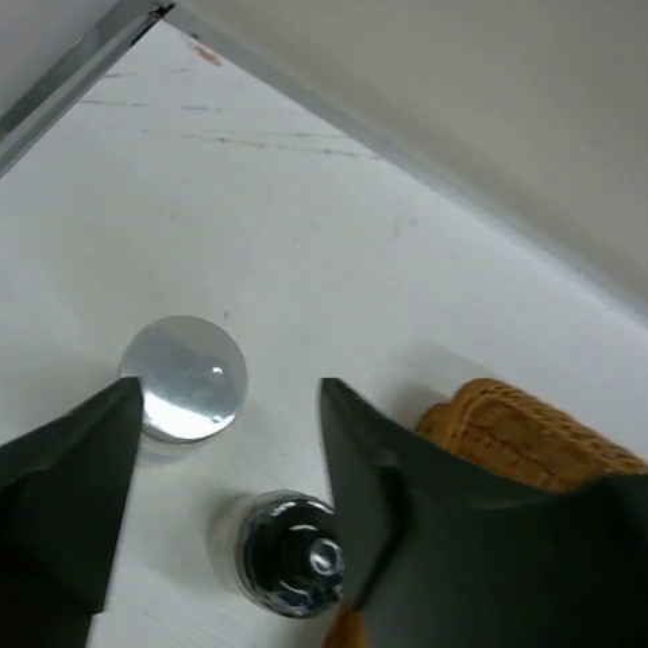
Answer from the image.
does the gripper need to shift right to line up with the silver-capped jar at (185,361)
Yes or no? no
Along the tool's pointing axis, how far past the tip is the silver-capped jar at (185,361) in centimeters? 5.7 cm
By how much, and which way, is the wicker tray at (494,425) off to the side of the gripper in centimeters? right 19.6 cm
